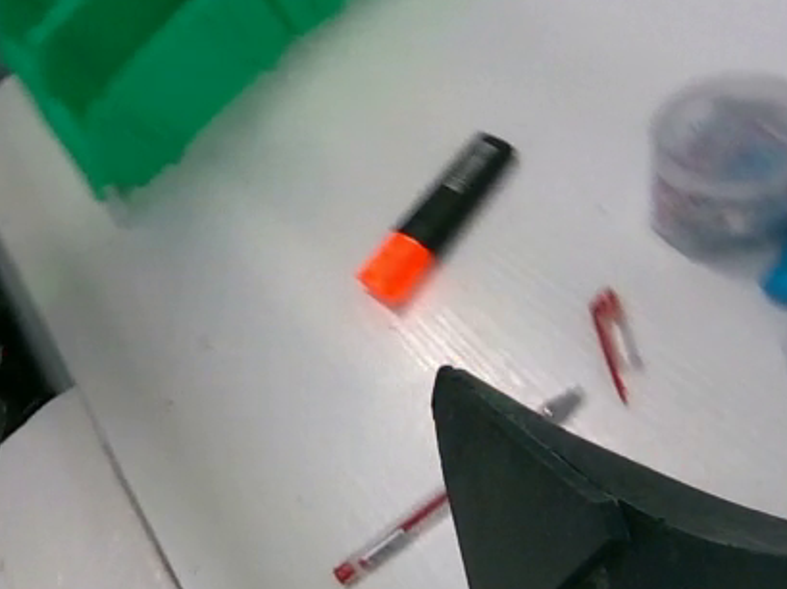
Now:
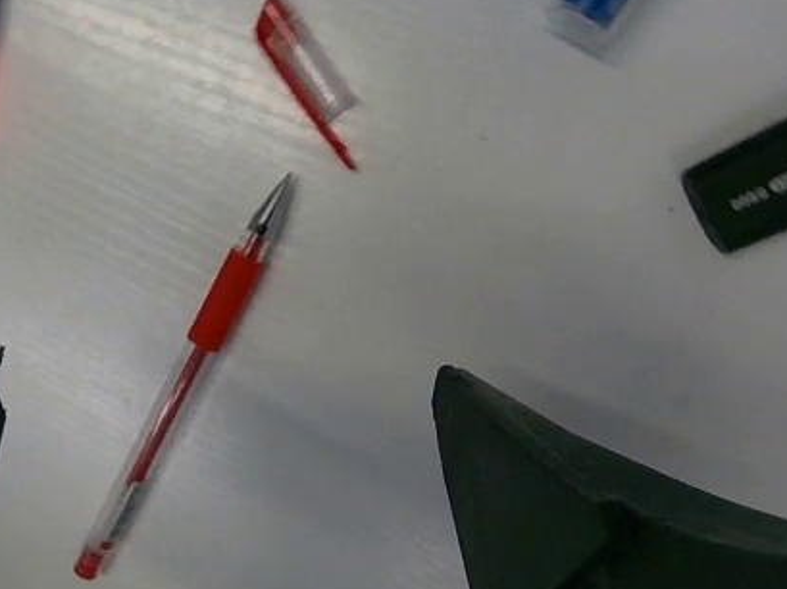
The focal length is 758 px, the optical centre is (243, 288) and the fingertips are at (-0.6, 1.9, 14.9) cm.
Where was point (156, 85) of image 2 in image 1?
[518, 318]
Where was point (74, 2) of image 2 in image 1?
[490, 266]
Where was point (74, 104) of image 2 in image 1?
[465, 313]
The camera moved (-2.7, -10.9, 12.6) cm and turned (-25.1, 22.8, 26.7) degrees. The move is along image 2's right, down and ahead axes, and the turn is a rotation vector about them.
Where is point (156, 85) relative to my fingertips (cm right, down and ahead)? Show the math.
In image 1: (518, 318)
Lens distortion: small
Without the rotation = (518, 318) rotated by (25.1, -22.8, -26.7) degrees = (125, -81)
Parallax in y = -81 - 85 = -166 px
Pixels from centre = -81 - 288 = -369 px
Depth = (focal length · move down - pixels from centre · move ahead) / parallax = (758 · (-10.9) - (-369) · 12.6) / (-166) = (-8262.2 - (-4649.4)) / (-166) = -3612.8 / (-166) = 21.8 cm
Right of the camera = (x - centre x) · depth / focal length = (156 - 243) · 21.8 / 758 = -2.5 cm
Down from the camera = (y - centre y) · depth / focal length = (85 - 288) · 21.8 / 758 = -5.8 cm
Offset = (right, down, depth) - fingertips = (-2.5, -5.8, 21.8) - (-0.6, 1.9, 14.9) = (-1.9, -7.7, 6.9) cm
Between the fingers? no
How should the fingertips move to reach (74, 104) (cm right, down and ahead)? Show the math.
In image 1: (465, 313)
Lens distortion: small
Without the rotation = (465, 313) rotated by (25.1, -22.8, -26.7) degrees = (74, -65)
Parallax in y = -65 - 104 = -169 px
Pixels from centre = -65 - 288 = -353 px
Depth = (focal length · move down - pixels from centre · move ahead) / parallax = (758 · (-10.9) - (-353) · 12.6) / (-169) = (-8262.2 - (-4447.8)) / (-169) = -3814.4 / (-169) = 22.6 cm
Right of the camera = (x - centre x) · depth / focal length = (74 - 243) · 22.6 / 758 = -5.0 cm
Down from the camera = (y - centre y) · depth / focal length = (104 - 288) · 22.6 / 758 = -5.5 cm
Offset = (right, down, depth) - fingertips = (-5.0, -5.5, 22.6) - (-0.6, 1.9, 14.9) = (-4.4, -7.4, 7.7) cm
Between the fingers? no
